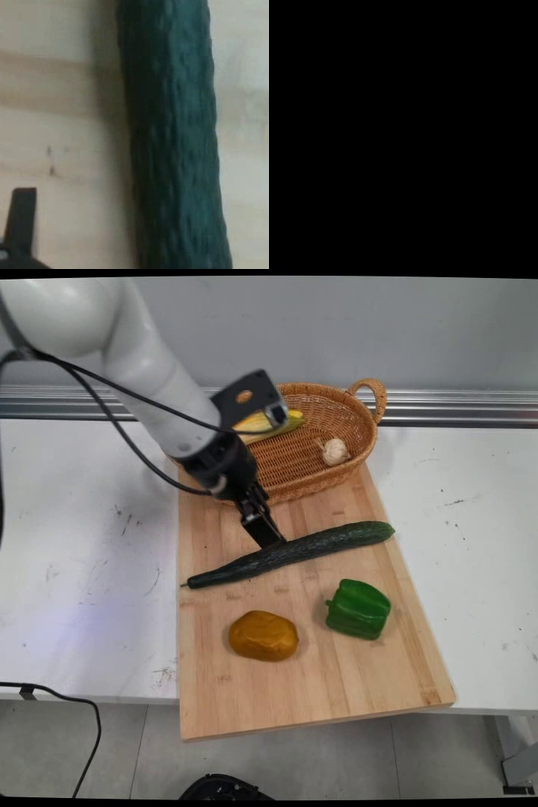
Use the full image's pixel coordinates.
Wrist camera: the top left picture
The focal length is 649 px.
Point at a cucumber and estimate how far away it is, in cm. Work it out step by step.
Location: (168, 80)
Opposite edges: (123, 75), (213, 67)
Size in pixels = √((213 - 123)² + (75 - 67)²) = 90 px
Real size ≈ 3.6 cm
Distance = focal length · real size / size in pixels = 649 · 3.6 / 90 = 26.0 cm
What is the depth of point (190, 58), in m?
0.256
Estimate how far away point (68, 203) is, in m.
0.270
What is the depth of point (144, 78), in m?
0.260
